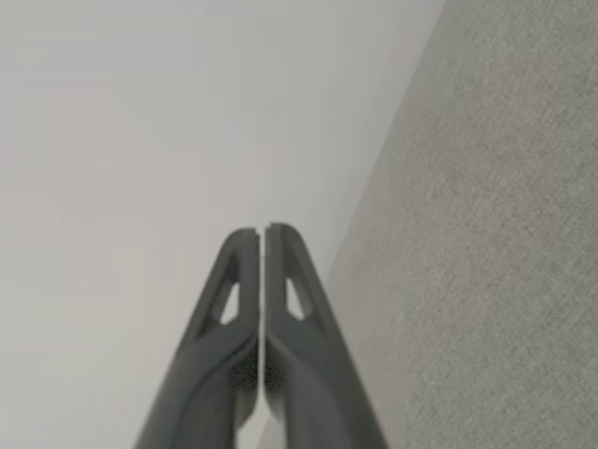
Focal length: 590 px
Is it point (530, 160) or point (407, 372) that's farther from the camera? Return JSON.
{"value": "point (407, 372)"}
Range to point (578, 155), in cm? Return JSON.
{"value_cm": 22.5}
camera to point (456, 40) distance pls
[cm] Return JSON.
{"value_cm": 35.7}
